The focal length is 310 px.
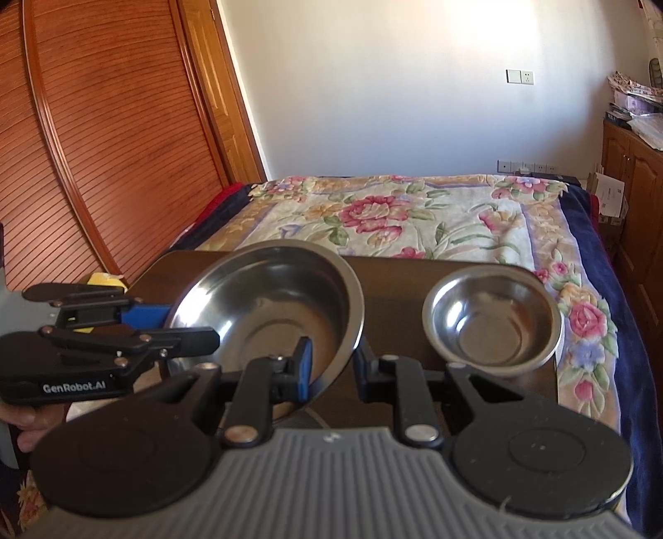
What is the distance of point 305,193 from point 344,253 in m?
0.524

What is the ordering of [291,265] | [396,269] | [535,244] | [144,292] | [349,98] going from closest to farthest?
[291,265] → [396,269] → [144,292] → [535,244] → [349,98]

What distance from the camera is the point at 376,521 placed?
0.037 m

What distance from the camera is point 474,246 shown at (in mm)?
804

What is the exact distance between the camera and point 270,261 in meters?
0.186

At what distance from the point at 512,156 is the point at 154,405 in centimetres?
201.9

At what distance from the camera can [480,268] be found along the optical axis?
0.921 feet

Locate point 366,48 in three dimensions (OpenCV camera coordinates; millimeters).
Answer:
(193, -1362, 1495)

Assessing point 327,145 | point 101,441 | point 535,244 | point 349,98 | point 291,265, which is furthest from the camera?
point 327,145

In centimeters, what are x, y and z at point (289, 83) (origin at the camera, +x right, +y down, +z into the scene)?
(-30.5, -130.5, 181.6)

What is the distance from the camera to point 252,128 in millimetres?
2088

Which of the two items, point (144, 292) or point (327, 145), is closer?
point (144, 292)

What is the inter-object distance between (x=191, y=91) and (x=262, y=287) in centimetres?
127.1

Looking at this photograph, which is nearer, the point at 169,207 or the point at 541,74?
the point at 169,207

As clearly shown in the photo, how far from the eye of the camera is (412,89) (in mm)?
1566

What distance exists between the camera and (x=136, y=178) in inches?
35.01

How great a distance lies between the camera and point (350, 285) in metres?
0.146

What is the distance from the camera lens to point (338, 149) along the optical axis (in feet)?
6.611

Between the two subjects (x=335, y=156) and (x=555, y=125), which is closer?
(x=555, y=125)

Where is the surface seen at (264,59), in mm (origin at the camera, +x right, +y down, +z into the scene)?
(-486, -1504, 1742)

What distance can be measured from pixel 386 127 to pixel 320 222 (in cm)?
109.5

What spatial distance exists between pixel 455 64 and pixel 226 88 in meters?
1.524

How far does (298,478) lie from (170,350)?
0.134 m
